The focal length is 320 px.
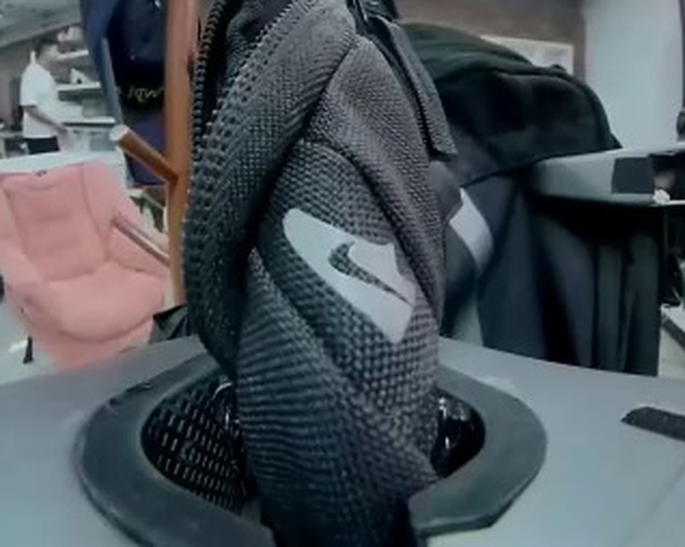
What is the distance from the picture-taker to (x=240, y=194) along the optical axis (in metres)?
0.066

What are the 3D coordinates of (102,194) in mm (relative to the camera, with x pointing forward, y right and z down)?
(1234, -1099, -299)

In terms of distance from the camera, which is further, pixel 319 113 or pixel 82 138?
pixel 82 138

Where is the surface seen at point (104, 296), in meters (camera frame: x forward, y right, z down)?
(1.084, -0.886, 0.138)

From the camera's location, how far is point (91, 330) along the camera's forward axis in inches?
38.26

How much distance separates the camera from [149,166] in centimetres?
24.3

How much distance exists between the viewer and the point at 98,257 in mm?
1227

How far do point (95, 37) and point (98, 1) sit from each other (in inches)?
1.45

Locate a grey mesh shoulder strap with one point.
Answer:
(324, 265)

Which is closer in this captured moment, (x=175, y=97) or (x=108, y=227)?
(x=175, y=97)

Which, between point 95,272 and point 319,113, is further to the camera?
point 95,272

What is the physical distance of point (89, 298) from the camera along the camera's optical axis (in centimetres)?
105.0

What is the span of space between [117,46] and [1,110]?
19.866 feet

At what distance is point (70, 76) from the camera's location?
273.2 centimetres

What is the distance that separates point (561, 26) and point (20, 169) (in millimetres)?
4425

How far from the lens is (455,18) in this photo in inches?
96.67

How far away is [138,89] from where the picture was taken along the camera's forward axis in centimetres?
25.3

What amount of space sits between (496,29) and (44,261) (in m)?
3.858
